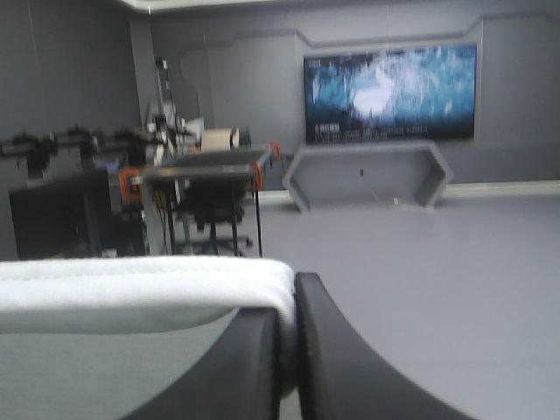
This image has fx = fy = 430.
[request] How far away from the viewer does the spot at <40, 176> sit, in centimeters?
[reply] 279.8 centimeters.
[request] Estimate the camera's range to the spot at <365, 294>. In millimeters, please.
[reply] 2786 millimeters.
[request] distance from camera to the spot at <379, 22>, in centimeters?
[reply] 488.1 centimeters.
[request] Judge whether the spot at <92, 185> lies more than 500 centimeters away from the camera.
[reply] No.
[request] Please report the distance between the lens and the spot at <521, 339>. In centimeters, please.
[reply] 217.8 centimeters.
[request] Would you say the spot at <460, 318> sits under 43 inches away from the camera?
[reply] No.
